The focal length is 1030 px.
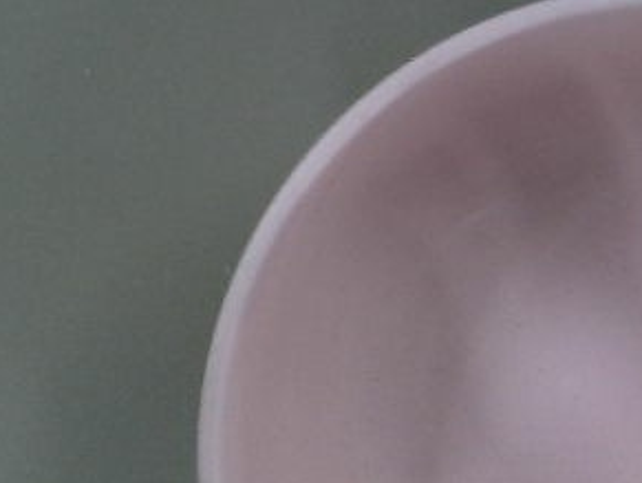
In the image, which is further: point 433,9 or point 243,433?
point 433,9

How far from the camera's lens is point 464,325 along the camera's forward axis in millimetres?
200

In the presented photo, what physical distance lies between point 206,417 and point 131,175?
2.69 inches

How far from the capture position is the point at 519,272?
0.654 feet

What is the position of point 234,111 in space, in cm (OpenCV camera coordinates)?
(-1.7, -2.6, 20.1)

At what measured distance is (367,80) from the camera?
0.202 meters

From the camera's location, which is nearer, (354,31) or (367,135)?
(367,135)

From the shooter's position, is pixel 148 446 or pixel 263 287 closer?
pixel 263 287

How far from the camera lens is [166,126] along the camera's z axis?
0.201m

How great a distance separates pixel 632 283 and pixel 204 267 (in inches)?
3.25

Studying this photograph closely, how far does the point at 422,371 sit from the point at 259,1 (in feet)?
0.259

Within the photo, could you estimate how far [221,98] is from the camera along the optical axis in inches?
7.90

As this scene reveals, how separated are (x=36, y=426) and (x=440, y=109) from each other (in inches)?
4.07

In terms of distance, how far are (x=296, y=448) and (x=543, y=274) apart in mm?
61

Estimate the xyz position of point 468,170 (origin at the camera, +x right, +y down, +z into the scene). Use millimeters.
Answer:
(27, -13, 186)

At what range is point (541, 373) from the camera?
201 mm

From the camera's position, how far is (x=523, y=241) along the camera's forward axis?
0.198 m

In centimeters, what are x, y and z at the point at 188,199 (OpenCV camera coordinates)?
(-2.6, -0.8, 20.2)

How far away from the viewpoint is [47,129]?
0.200 metres

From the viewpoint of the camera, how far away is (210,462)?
149mm

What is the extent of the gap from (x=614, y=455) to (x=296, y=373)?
0.231 feet
